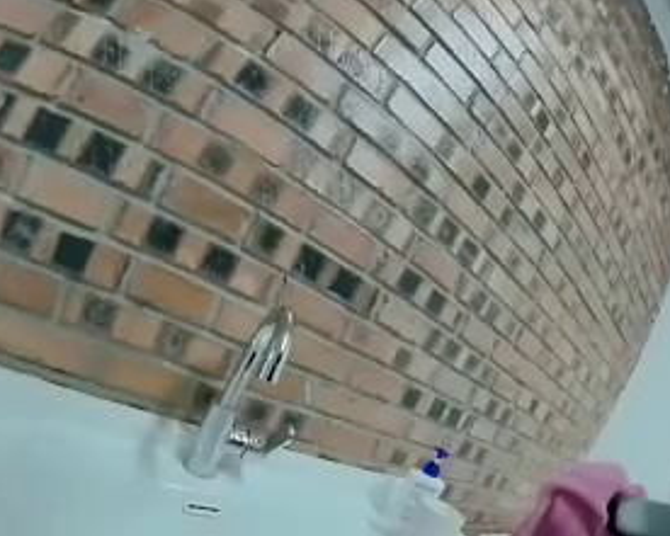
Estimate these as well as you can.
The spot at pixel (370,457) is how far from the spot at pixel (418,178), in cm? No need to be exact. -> I get 53 cm.
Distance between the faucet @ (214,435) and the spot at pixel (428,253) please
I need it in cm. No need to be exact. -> Best guess: 47 cm.
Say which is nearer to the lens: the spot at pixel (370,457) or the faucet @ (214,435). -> Pretty sure it's the faucet @ (214,435).
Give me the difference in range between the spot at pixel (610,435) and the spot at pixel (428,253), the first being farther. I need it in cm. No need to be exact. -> That's about 37 cm.
